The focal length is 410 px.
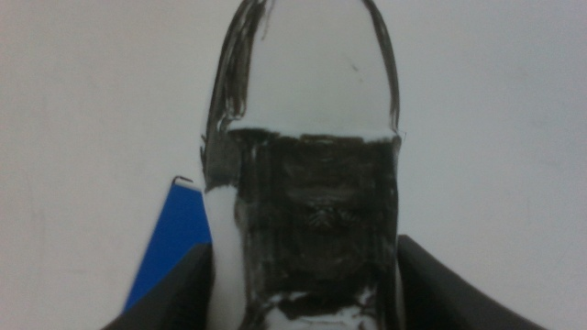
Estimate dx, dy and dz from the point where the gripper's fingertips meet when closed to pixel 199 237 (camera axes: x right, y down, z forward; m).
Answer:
(-0.066, 0.016, 0.145)

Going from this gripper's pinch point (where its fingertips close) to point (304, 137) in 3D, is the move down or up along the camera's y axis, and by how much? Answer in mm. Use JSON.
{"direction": "up", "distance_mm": 35}

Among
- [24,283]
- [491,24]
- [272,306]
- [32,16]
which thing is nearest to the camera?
[272,306]

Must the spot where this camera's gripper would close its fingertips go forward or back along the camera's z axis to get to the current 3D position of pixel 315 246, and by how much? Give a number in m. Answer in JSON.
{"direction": "back", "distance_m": 0.038}

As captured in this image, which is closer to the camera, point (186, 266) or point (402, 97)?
point (186, 266)

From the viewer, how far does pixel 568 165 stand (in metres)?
0.296

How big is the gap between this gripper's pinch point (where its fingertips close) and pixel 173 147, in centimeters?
18.0

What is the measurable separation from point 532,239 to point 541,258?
0.045 feet

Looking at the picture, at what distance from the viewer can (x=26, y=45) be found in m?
0.272

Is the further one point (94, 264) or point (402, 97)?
point (402, 97)

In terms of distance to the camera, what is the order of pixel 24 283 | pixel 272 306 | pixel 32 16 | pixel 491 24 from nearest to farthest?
pixel 272 306, pixel 24 283, pixel 32 16, pixel 491 24

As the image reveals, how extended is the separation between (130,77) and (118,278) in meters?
0.129

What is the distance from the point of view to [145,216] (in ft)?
0.863

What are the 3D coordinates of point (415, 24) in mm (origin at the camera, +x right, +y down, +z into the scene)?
(85, -103, 300)

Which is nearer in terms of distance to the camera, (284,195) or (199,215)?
(284,195)

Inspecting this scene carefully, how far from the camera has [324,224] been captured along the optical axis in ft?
0.271

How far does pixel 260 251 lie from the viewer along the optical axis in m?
0.081

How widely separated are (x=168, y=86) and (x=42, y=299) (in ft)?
0.496

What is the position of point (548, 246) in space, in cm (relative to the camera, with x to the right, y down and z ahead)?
(17.2, 5.4, 28.6)

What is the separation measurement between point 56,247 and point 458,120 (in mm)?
275

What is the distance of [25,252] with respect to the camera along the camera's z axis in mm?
252

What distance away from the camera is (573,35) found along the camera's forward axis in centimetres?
31.2

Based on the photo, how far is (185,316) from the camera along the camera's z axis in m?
0.085

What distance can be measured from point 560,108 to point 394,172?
0.440 feet

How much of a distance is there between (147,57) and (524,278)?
29.4 cm

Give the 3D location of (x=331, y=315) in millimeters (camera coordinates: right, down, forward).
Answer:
(6, 28, 78)

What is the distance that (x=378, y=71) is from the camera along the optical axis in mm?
292
